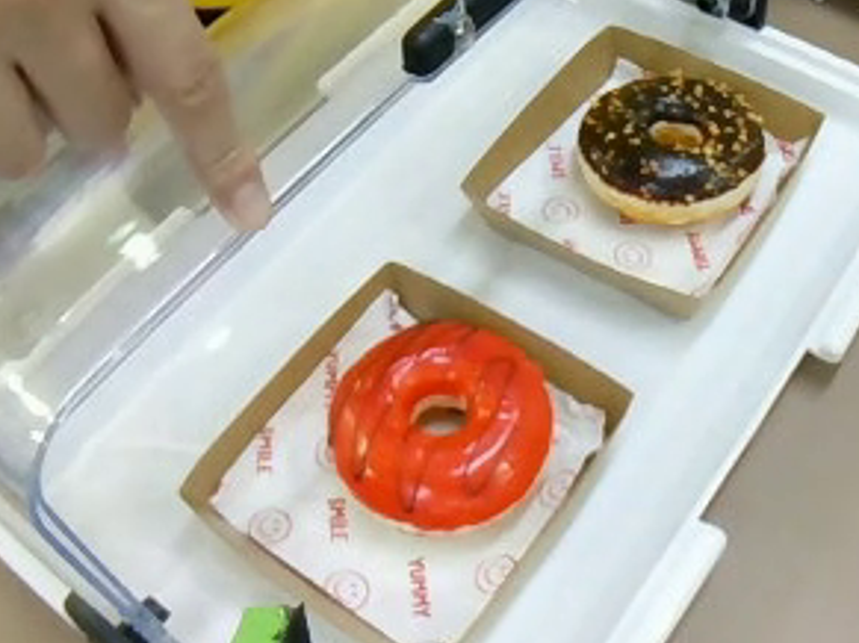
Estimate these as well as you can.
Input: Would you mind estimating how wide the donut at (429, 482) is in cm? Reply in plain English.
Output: The true width of the donut at (429, 482) is 8.9 centimetres.
